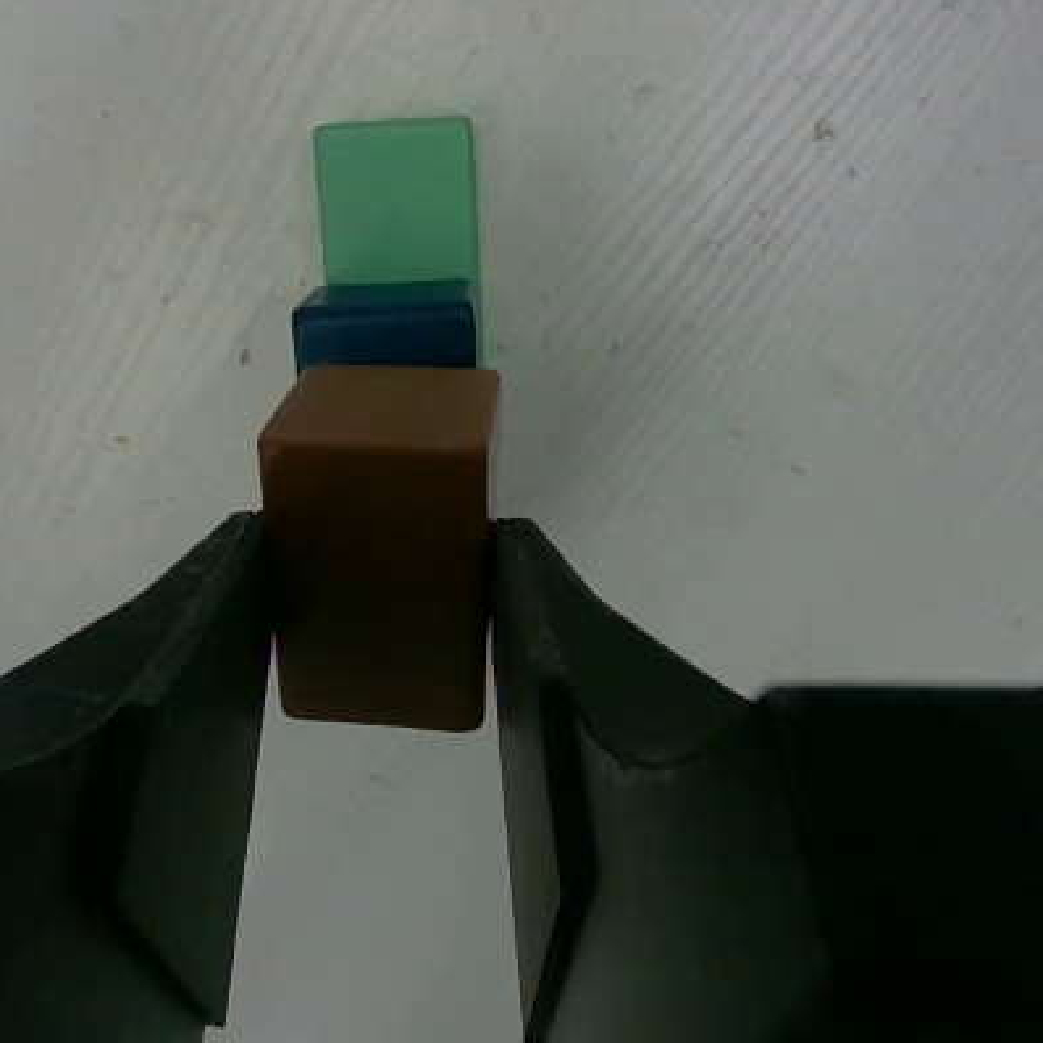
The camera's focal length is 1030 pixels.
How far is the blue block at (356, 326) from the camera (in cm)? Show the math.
True size ~ 3.0 cm
Opposite edges: (292, 329), (474, 323)
Size in the image = sqrt((474 - 292)**2 + (329 - 323)**2) = 182 px
Distance = focal length * true size / size in the image = 1030 * 3.0 / 182 = 17.0 cm
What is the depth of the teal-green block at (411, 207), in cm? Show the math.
True size ~ 2.9 cm
Opposite edges: (320, 213), (472, 204)
Size in the image = sqrt((472 - 320)**2 + (213 - 204)**2) = 152 px
Distance = focal length * true size / size in the image = 1030 * 2.9 / 152 = 19.7 cm
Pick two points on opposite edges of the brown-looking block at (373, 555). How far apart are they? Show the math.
True size ~ 5.3 cm
Opposite edges: (366, 720), (381, 369)
Size in the image = sqrt((381 - 366)**2 + (720 - 369)**2) = 351 px
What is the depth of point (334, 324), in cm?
16.7
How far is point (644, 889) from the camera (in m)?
0.056
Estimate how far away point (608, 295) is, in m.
0.209
